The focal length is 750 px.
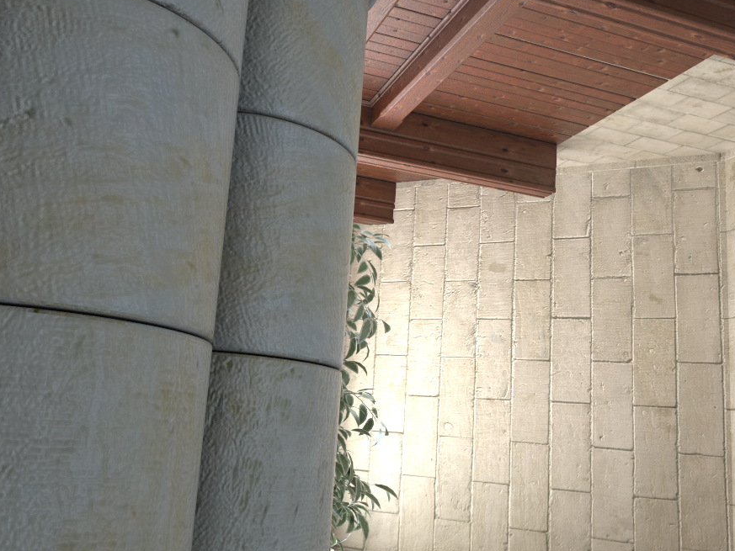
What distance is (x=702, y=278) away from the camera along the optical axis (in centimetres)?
573

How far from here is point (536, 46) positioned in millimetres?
4492

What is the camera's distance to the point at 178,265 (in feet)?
1.77

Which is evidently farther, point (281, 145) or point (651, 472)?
point (651, 472)

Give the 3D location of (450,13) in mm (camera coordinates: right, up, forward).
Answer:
(462, 1453, 4192)

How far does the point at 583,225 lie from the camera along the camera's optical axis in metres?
6.19

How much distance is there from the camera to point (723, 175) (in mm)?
5830

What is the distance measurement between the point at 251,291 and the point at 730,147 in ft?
19.4

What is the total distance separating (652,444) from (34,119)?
19.0 ft

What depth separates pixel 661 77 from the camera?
4.78 m

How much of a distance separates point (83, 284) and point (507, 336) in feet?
19.5

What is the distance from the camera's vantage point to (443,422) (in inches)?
248

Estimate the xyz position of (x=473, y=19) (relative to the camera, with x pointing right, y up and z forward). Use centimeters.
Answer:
(55, 134, 395)

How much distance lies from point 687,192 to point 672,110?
0.94m

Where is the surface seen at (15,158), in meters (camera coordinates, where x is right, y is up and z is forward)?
(-0.23, 0.08, 0.48)

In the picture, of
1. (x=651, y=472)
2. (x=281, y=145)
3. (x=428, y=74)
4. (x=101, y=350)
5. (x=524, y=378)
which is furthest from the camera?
(x=524, y=378)

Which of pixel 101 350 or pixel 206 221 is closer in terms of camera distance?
pixel 101 350

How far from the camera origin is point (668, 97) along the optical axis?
16.5 feet

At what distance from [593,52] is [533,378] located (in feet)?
8.80

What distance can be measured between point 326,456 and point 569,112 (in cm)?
500

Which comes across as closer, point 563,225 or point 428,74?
point 428,74

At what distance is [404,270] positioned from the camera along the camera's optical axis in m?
6.78

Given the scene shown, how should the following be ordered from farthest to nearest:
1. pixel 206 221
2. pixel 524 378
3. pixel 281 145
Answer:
1. pixel 524 378
2. pixel 281 145
3. pixel 206 221
